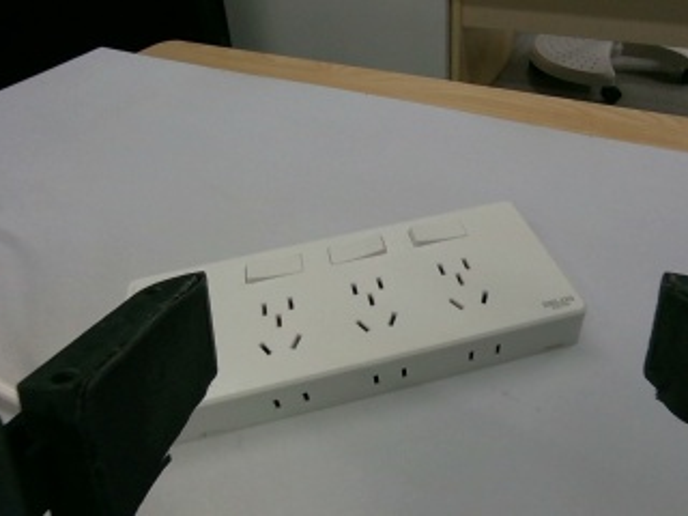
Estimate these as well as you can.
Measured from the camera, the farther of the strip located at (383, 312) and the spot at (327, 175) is the spot at (327, 175).
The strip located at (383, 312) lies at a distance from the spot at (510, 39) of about one thousand nine hundred forty-eight millimetres.
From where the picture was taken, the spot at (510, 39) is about one thousand eight hundred fourteen millimetres away.
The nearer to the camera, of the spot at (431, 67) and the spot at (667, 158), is the spot at (667, 158).
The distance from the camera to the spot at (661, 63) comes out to one thousand six hundred thirty-one millimetres.
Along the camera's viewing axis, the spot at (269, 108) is four hundred forty millimetres out.
